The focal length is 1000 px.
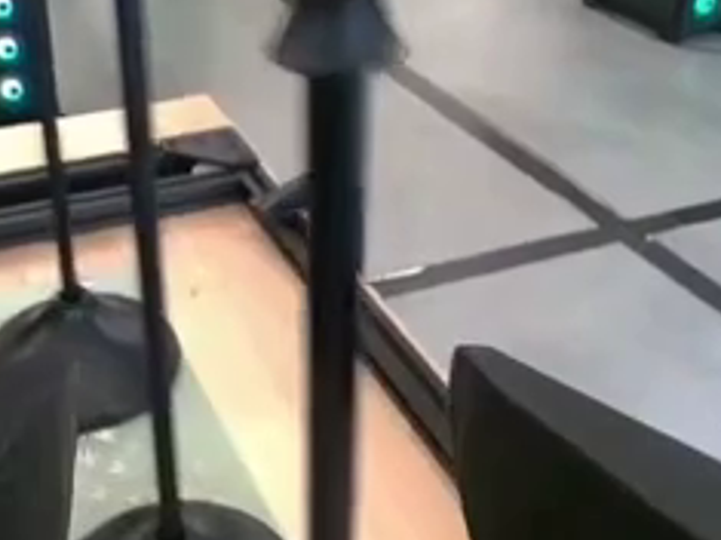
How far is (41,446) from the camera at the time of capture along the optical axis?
87 millimetres

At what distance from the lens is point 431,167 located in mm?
2633

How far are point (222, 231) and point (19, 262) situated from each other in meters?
0.139

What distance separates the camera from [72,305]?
32.8cm

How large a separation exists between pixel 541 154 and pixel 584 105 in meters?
0.356

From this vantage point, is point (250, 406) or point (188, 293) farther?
point (188, 293)

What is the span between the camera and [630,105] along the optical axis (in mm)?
2986

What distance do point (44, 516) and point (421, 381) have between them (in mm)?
454

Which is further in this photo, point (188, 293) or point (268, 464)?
point (188, 293)

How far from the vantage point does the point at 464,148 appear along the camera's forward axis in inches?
107.25

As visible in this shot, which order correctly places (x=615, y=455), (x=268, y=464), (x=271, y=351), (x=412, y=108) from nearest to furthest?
1. (x=615, y=455)
2. (x=268, y=464)
3. (x=271, y=351)
4. (x=412, y=108)

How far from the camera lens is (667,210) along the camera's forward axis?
8.228 ft

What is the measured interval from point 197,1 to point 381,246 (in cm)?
180.1

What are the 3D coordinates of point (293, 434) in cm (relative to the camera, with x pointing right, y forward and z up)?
(-3.7, 52.0, -8.4)

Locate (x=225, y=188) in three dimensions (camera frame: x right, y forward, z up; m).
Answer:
(-0.098, 0.707, 0.058)

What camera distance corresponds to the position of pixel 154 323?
8.26 inches

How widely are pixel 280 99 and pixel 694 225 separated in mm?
1183

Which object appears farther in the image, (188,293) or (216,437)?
(188,293)

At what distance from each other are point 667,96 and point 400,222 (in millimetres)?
1100

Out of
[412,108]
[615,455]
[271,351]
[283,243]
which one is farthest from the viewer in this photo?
[412,108]

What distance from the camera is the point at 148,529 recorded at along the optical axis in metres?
0.256

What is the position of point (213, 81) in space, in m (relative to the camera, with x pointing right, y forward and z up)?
(-0.462, 3.052, 0.588)

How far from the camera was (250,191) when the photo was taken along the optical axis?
70.5cm
